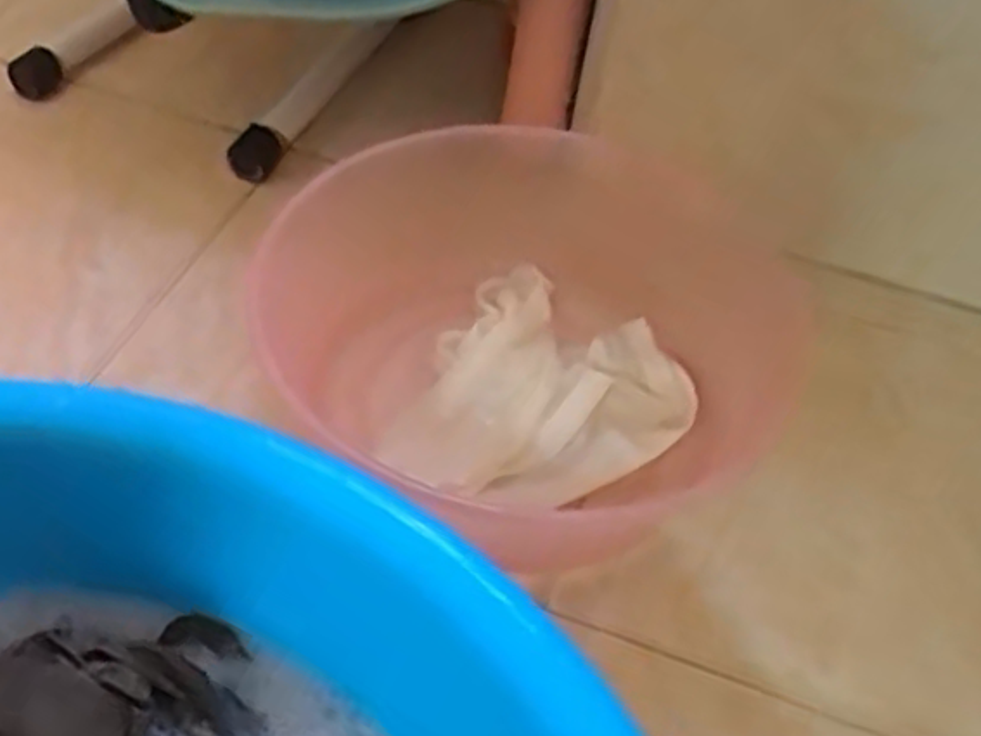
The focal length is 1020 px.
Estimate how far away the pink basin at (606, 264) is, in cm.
62.7
